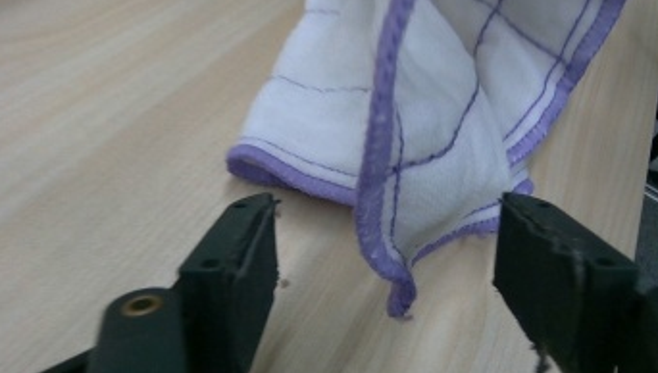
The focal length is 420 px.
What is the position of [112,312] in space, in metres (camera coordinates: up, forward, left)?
(-0.018, 0.062, 0.031)

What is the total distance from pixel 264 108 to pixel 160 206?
1.98 inches

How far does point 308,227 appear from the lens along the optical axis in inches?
5.67

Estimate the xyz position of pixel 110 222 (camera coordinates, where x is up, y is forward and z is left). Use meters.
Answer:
(-0.011, 0.131, 0.066)

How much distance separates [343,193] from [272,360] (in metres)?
0.06

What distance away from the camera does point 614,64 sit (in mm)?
240

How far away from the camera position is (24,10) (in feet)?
0.55

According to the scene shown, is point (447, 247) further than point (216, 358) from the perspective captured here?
Yes

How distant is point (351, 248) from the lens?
14.3 centimetres

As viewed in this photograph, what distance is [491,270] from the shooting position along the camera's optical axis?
0.15 m

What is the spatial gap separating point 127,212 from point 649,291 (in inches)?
5.29

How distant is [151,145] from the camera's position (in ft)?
0.49

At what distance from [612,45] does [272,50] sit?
0.21m

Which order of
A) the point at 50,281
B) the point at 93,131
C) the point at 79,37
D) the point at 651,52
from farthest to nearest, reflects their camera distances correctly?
the point at 651,52, the point at 79,37, the point at 93,131, the point at 50,281

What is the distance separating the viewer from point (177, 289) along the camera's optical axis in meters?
0.07

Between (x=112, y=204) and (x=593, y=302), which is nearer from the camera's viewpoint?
(x=593, y=302)

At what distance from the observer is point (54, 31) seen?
166mm

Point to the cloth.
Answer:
(449,77)
